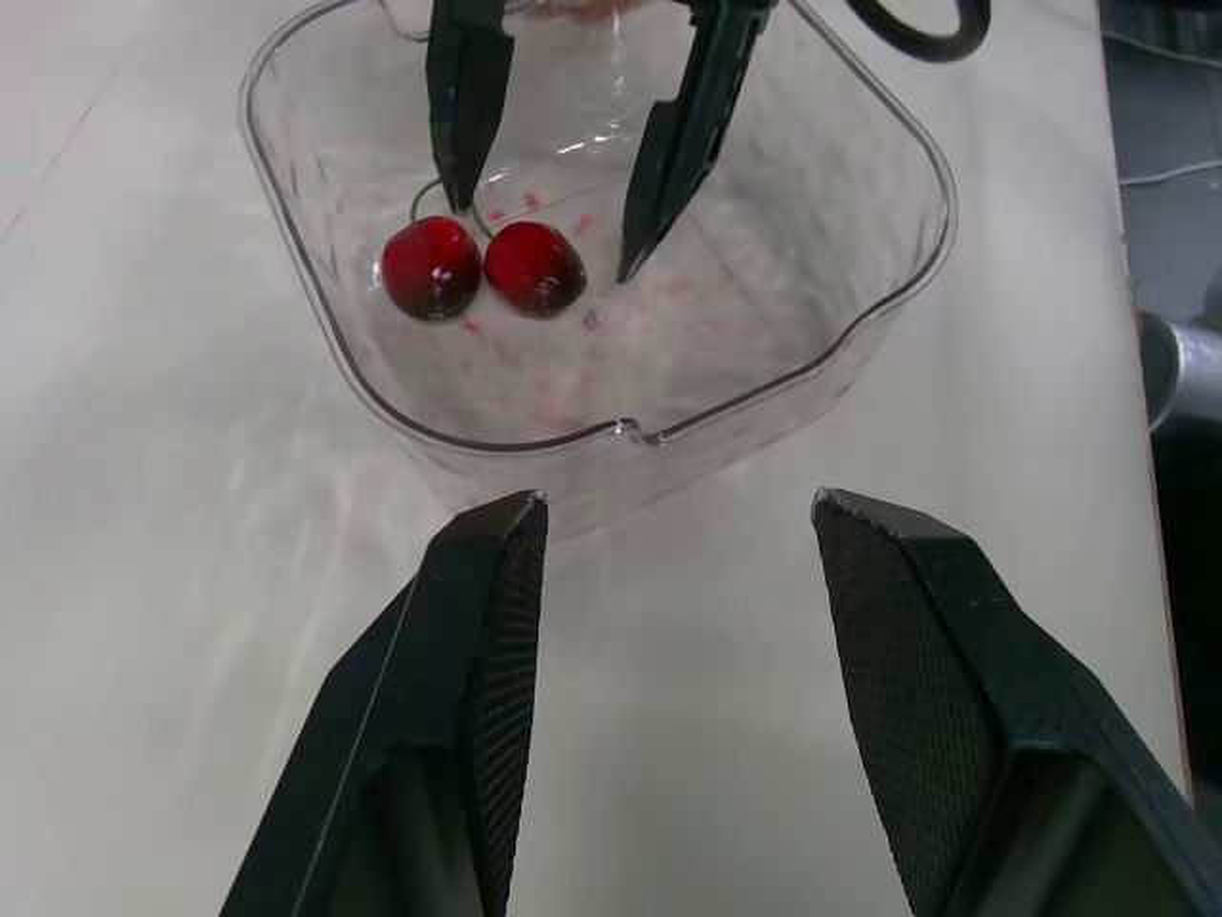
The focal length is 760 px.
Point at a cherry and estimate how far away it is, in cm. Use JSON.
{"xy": [430, 258], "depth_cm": 24.2}
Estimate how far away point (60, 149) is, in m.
0.284
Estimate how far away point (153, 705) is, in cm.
19.9
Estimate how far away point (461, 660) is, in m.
0.064
